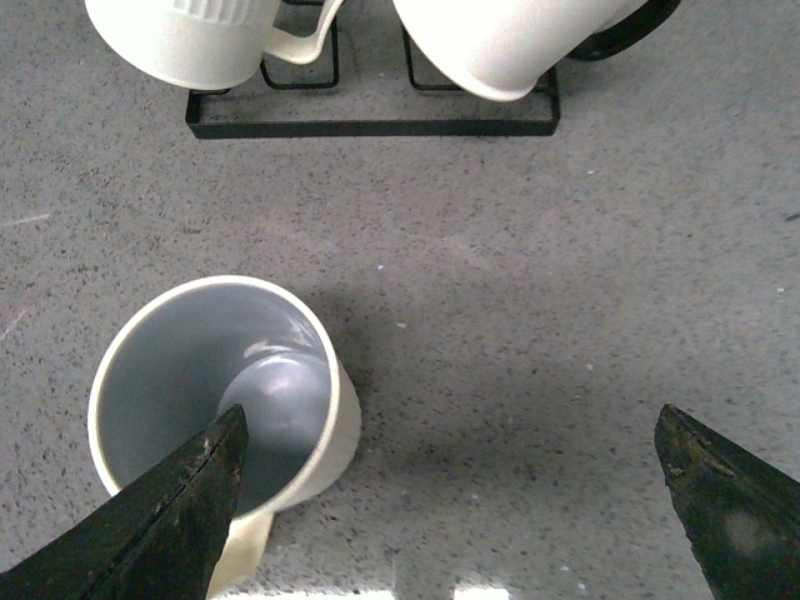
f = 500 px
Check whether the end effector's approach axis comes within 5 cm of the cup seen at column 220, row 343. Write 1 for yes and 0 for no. 0
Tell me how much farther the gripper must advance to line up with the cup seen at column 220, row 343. 10.3 cm
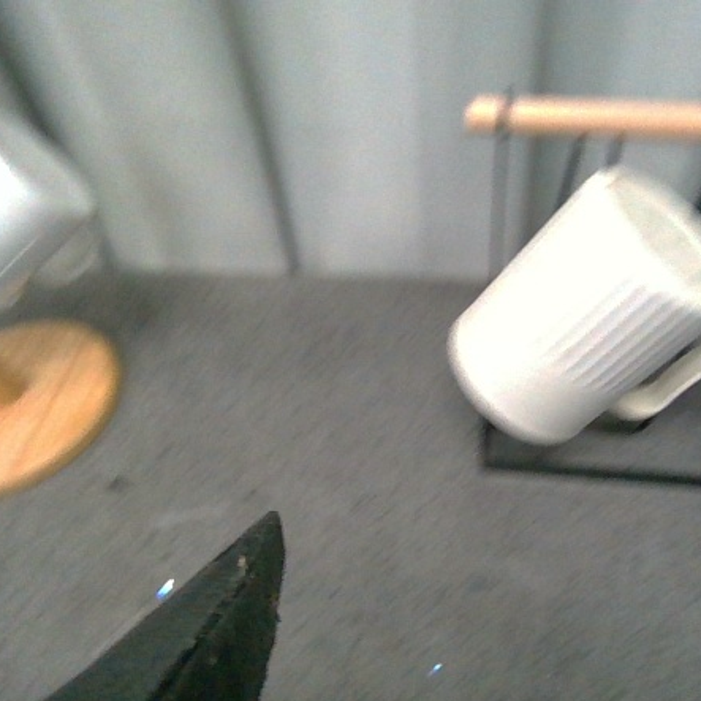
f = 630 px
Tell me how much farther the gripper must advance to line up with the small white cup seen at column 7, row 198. 20.5 cm
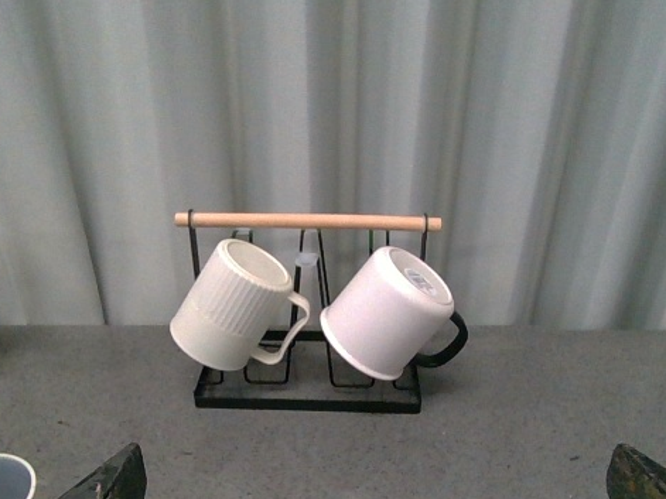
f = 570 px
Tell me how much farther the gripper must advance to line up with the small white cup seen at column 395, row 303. 33.9 cm
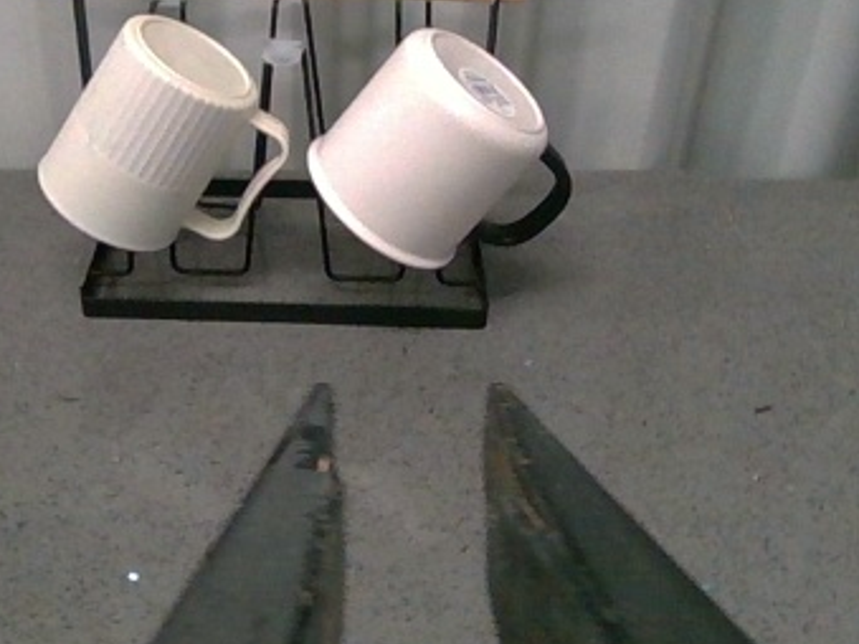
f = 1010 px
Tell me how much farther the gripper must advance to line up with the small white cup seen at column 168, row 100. 35.3 cm
